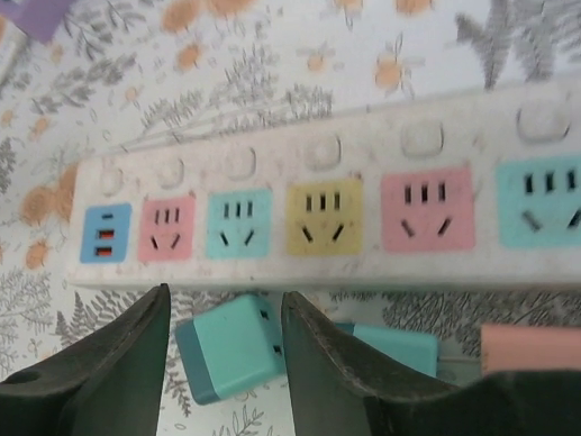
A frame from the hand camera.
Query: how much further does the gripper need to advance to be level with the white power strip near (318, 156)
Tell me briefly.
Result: 79mm ahead.
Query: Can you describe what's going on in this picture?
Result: A white power strip with colorful socket panels lies across a surface with a floral and leaf pattern. Two dark gripper fingers reach in from the bottom, with a teal block-like object between them. Another teal piece and an orange-pink one sit partly in view to the right.
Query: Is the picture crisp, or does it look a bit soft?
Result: It looks somewhat soft and blurry, especially toward the upper background.
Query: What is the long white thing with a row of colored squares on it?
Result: It is a power strip with colored socket panels.
